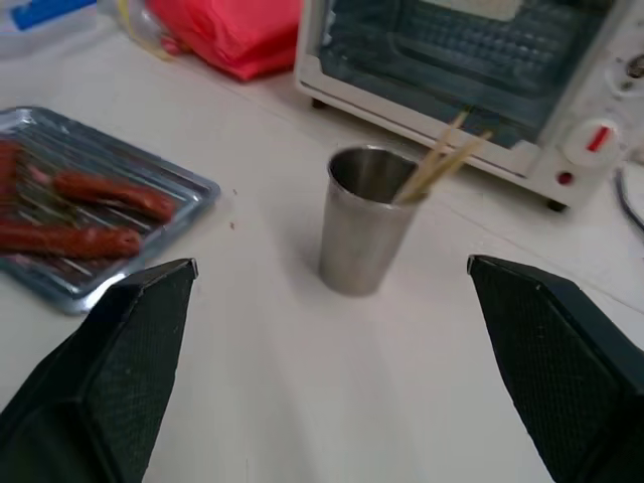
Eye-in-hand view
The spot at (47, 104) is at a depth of 16.6 inches.
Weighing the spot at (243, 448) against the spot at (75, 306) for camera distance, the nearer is the spot at (243, 448).
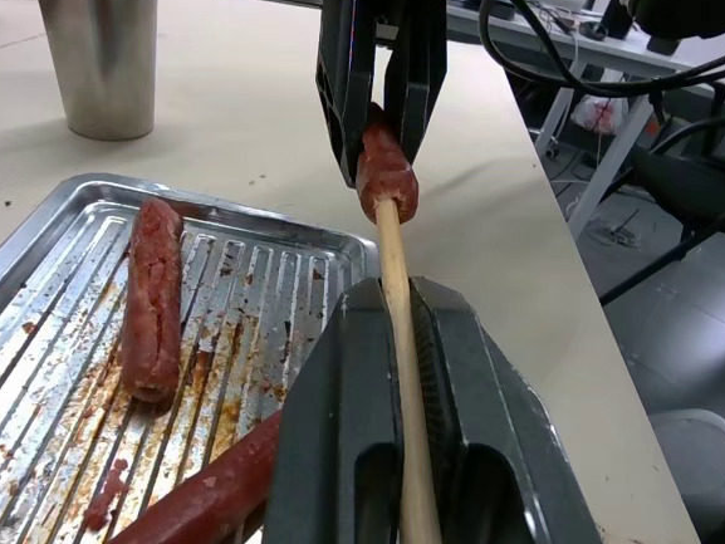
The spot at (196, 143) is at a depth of 11.8 inches.
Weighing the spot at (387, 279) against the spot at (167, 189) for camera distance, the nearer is the spot at (387, 279).
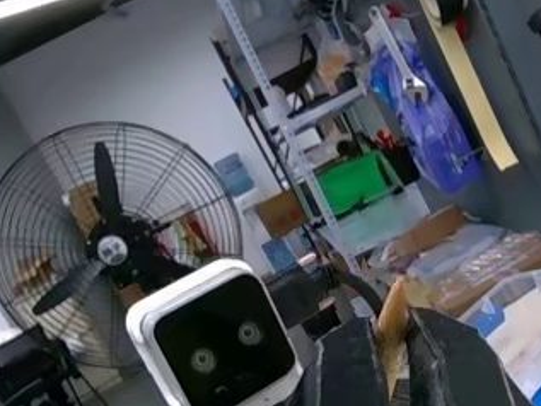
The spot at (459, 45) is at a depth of 45.0 inches.
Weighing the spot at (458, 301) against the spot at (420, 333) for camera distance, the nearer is the spot at (420, 333).
